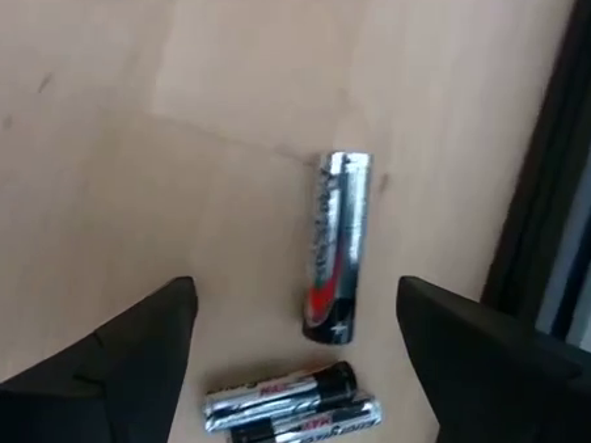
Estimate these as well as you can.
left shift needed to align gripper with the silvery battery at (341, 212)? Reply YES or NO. NO
